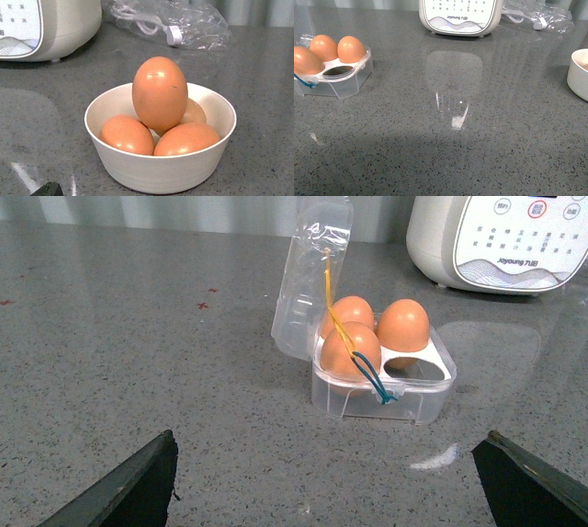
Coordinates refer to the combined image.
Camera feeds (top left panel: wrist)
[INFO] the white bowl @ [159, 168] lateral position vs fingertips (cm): left: 1.1
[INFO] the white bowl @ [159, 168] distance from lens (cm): 22.0
